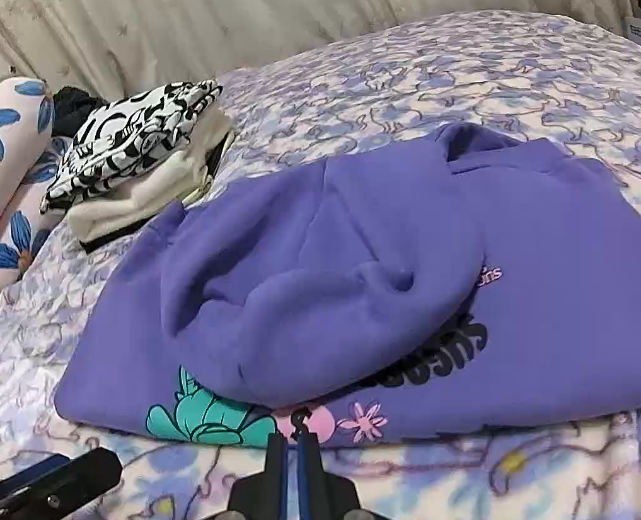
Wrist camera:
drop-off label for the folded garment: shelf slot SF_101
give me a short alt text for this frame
A folded purple garment with cartoon prints lies on a floral bedspread, with more folded fabric behind it.

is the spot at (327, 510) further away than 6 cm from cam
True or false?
True

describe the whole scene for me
A folded purple hoodie with a green and pink print sits on a bed with a blue and white floral cover. Behind it on the left are a small stack of folded black, white and cream fabric and a floral pillow, with a pale curtain at the back. Dark gripper parts show along the bottom edge.

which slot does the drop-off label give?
Shelf slot SF_101

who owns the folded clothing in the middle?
Can't tell from the photo, nothing in it shows who the owner is.

